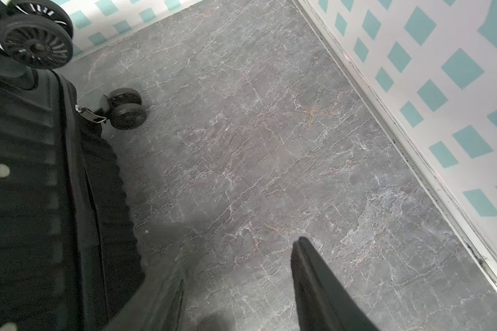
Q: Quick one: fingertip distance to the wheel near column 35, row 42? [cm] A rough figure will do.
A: 26 cm
